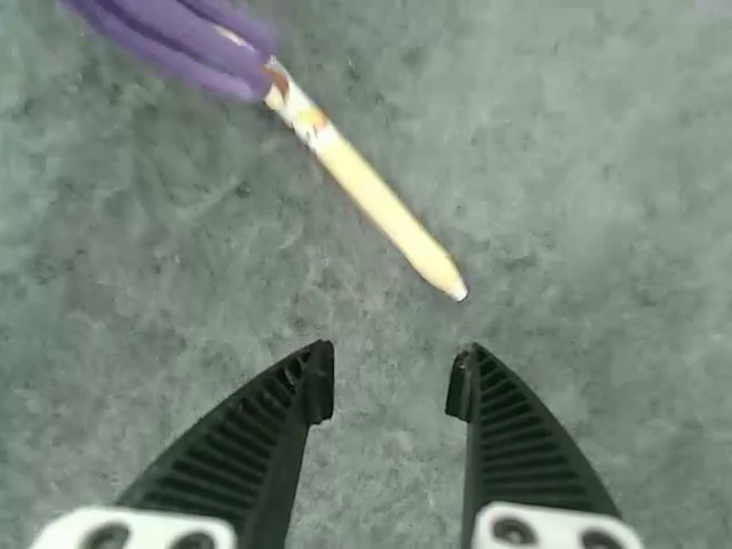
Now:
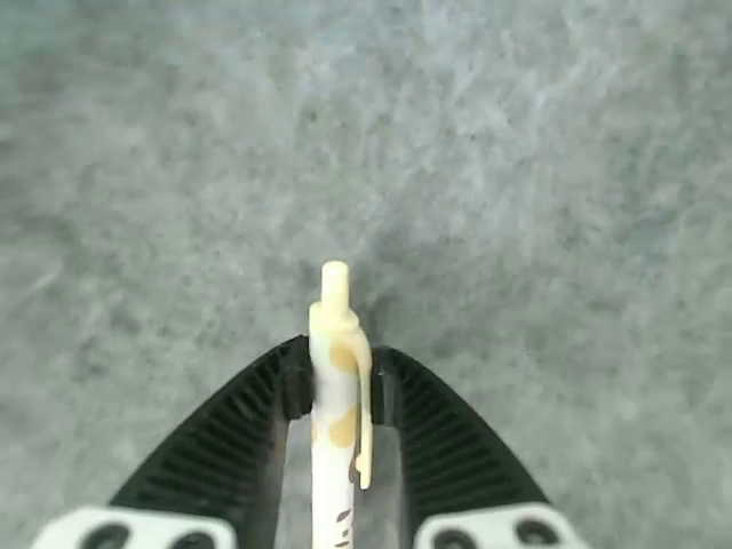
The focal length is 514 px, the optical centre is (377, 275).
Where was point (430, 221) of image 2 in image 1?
[555, 199]
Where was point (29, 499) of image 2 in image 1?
hidden
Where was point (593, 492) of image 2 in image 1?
[693, 438]
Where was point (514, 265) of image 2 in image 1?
[614, 232]
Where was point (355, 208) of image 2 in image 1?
[504, 190]
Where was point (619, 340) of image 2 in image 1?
[695, 291]
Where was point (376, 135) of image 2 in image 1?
[520, 140]
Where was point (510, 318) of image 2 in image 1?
[615, 274]
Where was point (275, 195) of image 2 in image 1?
[451, 180]
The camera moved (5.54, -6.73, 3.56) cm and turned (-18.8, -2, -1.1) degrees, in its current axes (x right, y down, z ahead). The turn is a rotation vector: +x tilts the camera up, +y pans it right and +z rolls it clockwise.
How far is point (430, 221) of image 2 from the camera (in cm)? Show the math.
Same point in image 1: (555, 199)
Lens distortion: small
Corrected for the turn = (555, 199) rotated by (18.8, 2, 1.1) degrees = (600, 12)
Parallax in y = 12 - 221 = -209 px
Pixels from centre = 12 - 275 = -263 px
Depth = (focal length * move down - pixels from centre * move ahead) / parallax = (514 * (-6.73) - (-263) * 3.56) / (-209) = (-3459.22 - (-936.28)) / (-209) = -2522.94 / (-209) = 12.1 cm
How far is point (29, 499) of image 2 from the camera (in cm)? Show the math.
Same point in image 1: hidden, so can't triangulate
Depth by eye ≈ 15.6 cm
